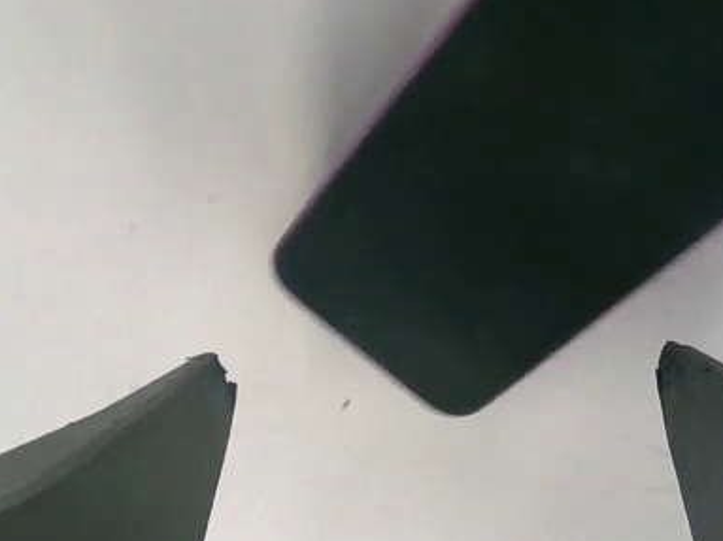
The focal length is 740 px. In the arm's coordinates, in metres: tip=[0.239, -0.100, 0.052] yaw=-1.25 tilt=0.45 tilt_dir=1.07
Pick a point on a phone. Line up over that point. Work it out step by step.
Phone: at (601, 114)
Going straight down, the gripper lands at: (497, 260)
Offset right in the image ≈ 0.022 m
Offset up in the image ≈ 0.040 m
Image right, in the arm's axes = (cos(yaw), sin(yaw)) = (cos(-1.25), sin(-1.25)) = (0.315, -0.949)
Image up, in the arm's axes = (-sin(yaw), cos(yaw)) = (0.949, 0.315)
Move = offset right × image right + offset up × image up = 0.022 × (0.315, -0.949) + 0.040 × (0.949, 0.315) = (0.045, -0.008) m
New position = tip + move = (0.239, -0.100) + (0.045, -0.008) = (0.284, -0.108) m
Distance to move = √(0.045² + (-0.008)²) = 0.046 m
Lined up before moving (within 0.02 m)? 0.046 ≥ 0.02, so no
